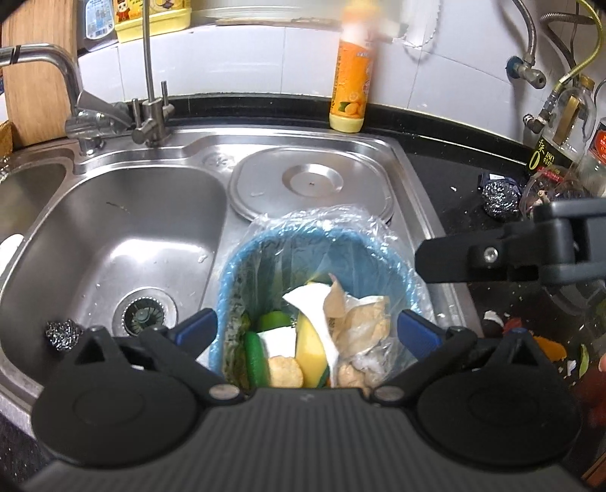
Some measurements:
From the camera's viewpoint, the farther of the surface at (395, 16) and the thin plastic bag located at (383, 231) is the surface at (395, 16).
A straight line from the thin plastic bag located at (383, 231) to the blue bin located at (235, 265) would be 14.4 cm long.
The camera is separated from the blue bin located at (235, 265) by 24.2 cm.
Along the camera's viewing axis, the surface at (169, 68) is 38.4 cm out.
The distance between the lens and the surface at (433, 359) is 7.0 cm.
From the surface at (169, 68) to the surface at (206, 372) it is 51.3 cm.
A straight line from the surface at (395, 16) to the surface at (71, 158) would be 66.9 cm long.
